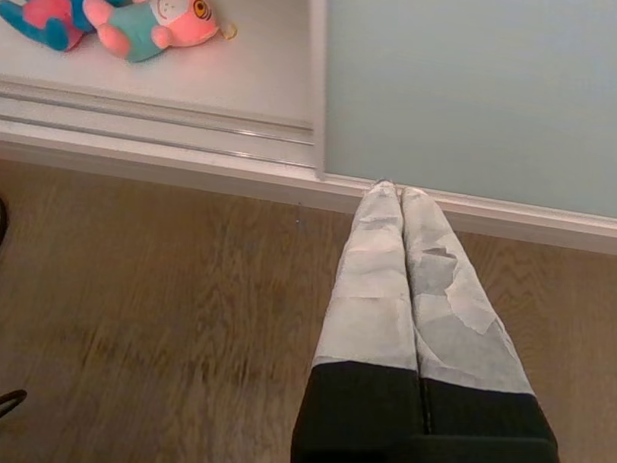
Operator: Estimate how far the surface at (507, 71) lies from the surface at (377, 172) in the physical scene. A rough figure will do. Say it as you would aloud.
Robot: Two hundred forty-two millimetres
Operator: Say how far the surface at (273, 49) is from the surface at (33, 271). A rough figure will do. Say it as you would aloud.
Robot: Four hundred ninety-four millimetres
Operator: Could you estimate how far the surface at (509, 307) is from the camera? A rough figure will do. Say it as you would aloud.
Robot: Seven hundred six millimetres
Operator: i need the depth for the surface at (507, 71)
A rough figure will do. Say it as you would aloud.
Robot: Four hundred seventy-two millimetres
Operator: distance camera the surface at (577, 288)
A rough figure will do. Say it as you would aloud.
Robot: Seven hundred eighteen millimetres
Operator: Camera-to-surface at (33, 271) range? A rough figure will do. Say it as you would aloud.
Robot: Seven hundred forty-two millimetres
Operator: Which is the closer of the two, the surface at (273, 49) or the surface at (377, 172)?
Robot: The surface at (377, 172)
